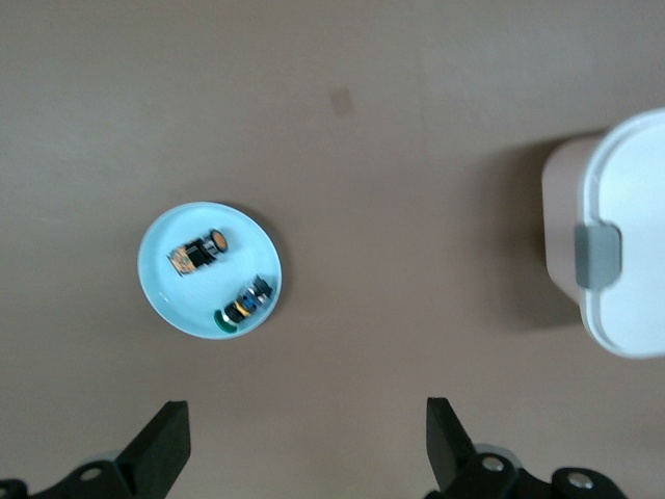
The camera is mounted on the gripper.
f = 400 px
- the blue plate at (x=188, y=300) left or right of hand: left
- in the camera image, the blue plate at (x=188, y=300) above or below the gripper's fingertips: above
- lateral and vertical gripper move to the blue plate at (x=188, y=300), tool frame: left 19 cm, down 4 cm
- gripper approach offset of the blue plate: 39 cm
